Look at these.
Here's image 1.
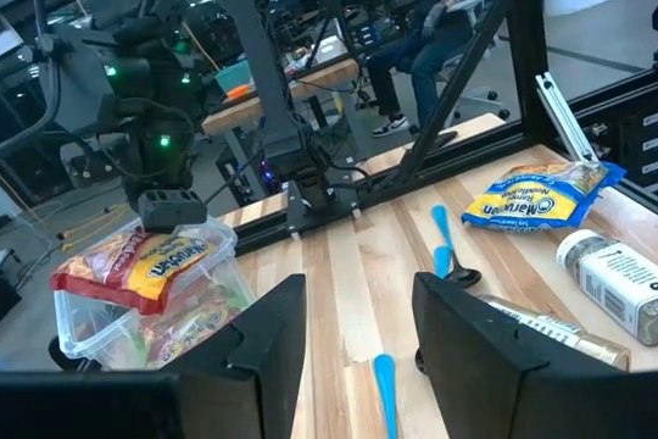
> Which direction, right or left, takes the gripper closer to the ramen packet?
right
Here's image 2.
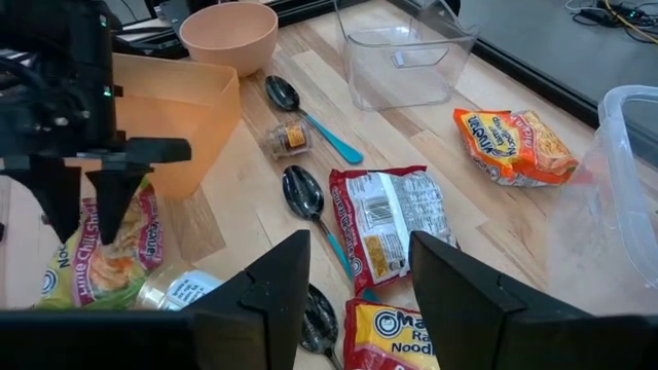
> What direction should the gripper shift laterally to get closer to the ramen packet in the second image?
right
